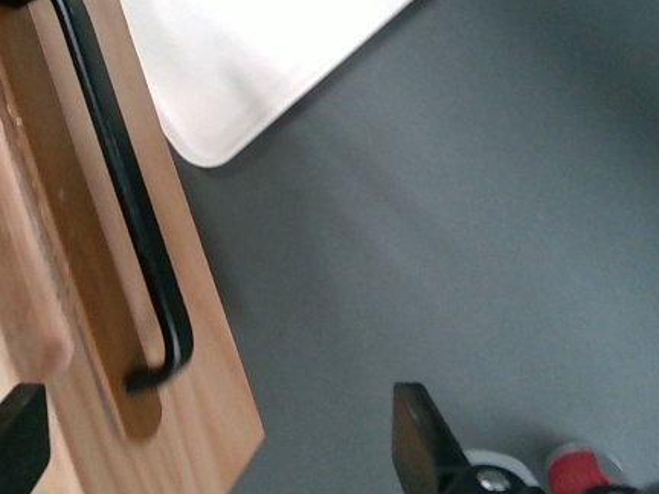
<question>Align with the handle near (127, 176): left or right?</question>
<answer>Left.</answer>
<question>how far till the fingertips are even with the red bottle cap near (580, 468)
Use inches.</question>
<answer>9.2 in.</answer>
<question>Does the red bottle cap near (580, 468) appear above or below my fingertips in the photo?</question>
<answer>Below.</answer>
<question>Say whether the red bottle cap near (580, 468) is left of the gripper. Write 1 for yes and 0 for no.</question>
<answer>0</answer>
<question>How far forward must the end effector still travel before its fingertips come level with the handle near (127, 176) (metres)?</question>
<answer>0.065 m.</answer>
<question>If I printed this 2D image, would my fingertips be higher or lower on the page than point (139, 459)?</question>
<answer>Higher.</answer>
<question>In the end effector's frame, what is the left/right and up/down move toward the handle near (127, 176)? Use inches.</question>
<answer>1.4 in left / 2.0 in up.</answer>
